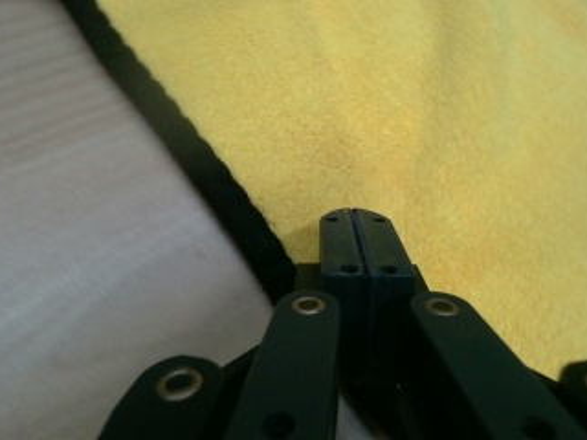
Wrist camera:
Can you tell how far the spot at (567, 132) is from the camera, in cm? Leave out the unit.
15.8
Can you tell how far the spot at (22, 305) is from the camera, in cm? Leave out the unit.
9.9
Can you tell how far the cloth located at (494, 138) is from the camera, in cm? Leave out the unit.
14.7
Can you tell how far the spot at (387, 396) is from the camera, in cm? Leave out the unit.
8.2
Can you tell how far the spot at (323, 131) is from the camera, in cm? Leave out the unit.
13.7
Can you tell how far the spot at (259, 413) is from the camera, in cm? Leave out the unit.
5.0
